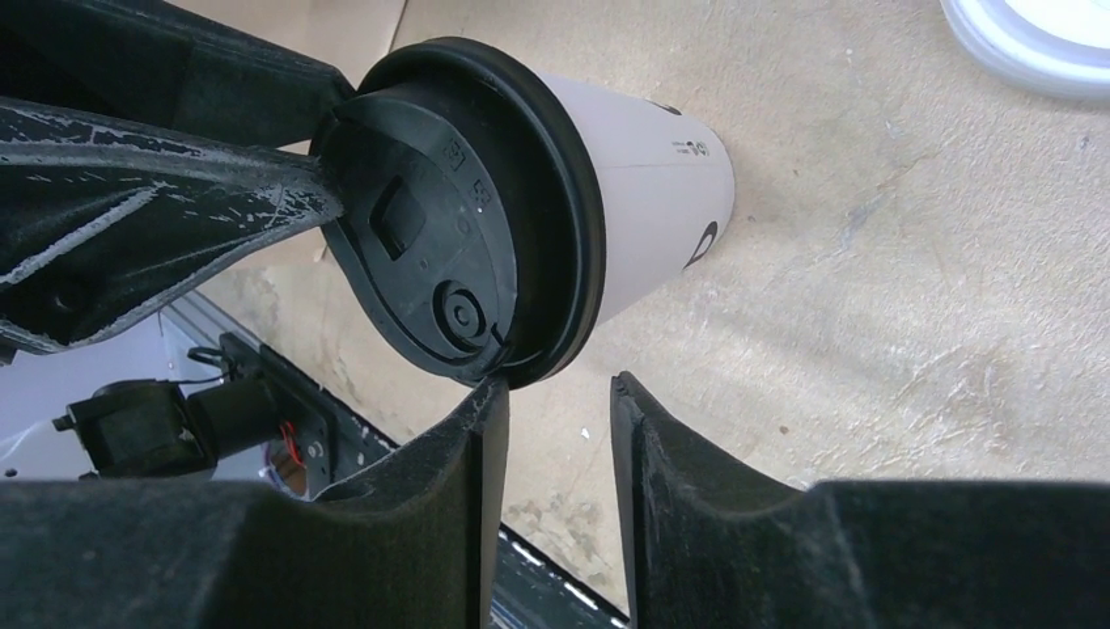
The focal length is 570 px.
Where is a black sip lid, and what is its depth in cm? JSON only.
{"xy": [467, 235], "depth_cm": 12.6}
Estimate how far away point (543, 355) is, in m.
0.134
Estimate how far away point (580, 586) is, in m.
0.329
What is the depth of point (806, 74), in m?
0.186
